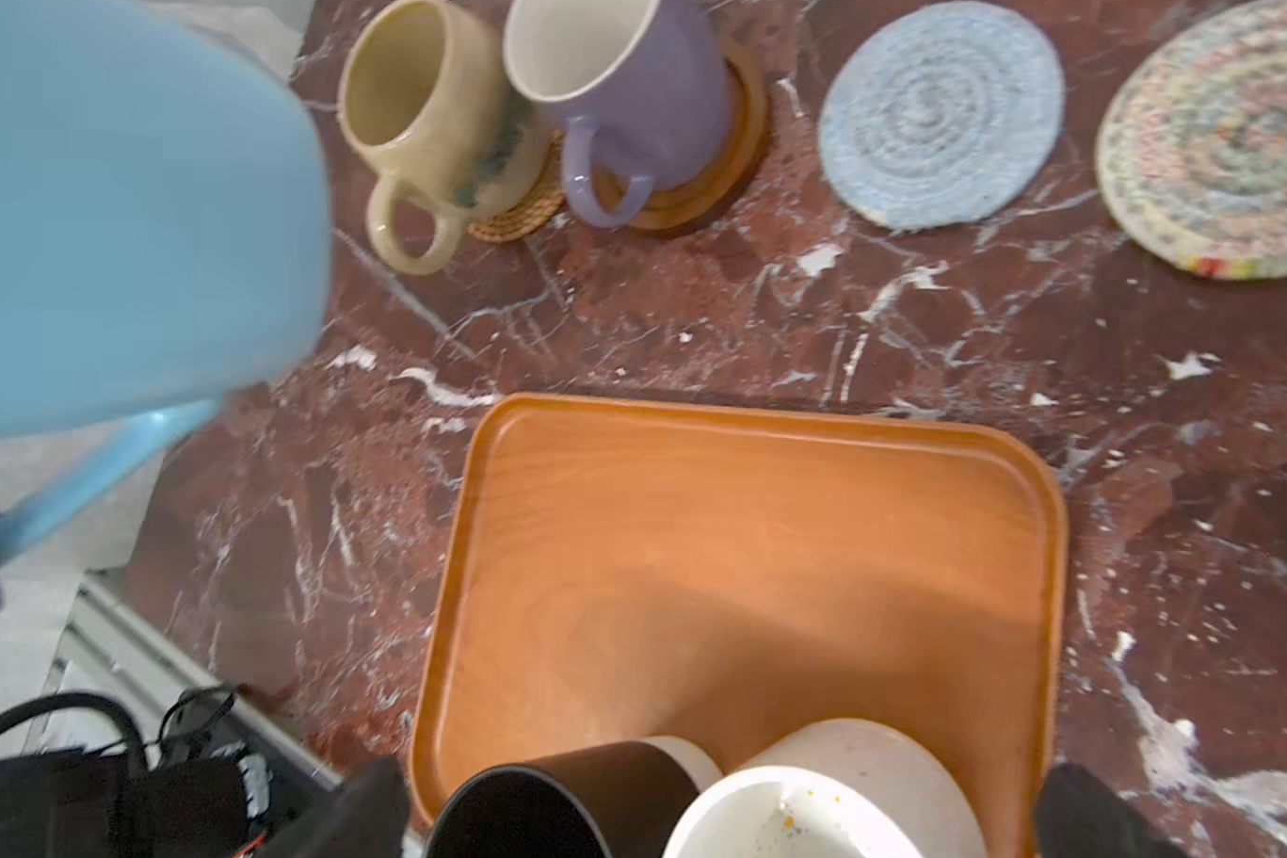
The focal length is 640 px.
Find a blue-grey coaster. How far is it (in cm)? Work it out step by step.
Pixel: (941, 113)
Opposite edges: (817, 133), (1065, 96)
Size in pixels = √((1065 - 817)² + (133 - 96)²) = 251 px
Real size ≈ 10.9 cm
Depth = focal length · real size / size in pixels = 640 · 10.9 / 251 = 27.8 cm
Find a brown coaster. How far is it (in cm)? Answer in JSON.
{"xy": [713, 170], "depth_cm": 34.0}
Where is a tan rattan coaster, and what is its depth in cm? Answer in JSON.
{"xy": [520, 215], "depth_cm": 40.5}
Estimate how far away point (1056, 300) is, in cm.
26.3
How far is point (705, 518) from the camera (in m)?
0.311
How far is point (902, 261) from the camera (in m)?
0.295
